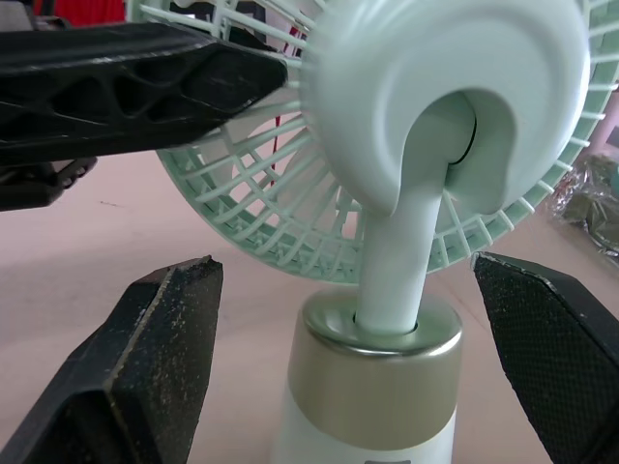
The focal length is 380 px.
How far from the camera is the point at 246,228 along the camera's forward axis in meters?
0.120

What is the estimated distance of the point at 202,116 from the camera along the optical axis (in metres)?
0.083

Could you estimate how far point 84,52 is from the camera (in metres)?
0.071

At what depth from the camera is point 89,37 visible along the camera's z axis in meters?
0.073

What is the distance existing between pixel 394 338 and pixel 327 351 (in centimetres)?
1.9

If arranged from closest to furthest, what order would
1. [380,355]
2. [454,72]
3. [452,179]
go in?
[454,72]
[452,179]
[380,355]

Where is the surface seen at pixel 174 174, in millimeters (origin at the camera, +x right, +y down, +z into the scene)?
(-38, -16, 108)

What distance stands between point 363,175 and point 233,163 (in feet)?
0.188

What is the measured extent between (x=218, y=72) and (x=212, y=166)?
0.032 meters

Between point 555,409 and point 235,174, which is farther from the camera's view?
point 235,174

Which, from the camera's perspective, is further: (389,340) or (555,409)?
(389,340)

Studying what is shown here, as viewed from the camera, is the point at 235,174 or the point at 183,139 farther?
the point at 235,174

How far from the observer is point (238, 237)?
119mm

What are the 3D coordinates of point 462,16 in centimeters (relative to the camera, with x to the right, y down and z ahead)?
(2.2, -3.1, 5.4)

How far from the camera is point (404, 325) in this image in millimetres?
109

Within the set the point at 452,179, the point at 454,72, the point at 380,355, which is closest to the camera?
the point at 454,72

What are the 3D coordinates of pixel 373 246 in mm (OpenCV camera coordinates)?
(16, 4, 97)

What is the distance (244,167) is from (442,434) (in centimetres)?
10.1

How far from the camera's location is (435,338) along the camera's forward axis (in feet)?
0.362

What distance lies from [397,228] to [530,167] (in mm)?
31

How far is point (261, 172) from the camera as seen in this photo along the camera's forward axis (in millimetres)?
114

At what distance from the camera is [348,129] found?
6.1 centimetres

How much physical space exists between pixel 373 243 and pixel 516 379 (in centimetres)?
4.3
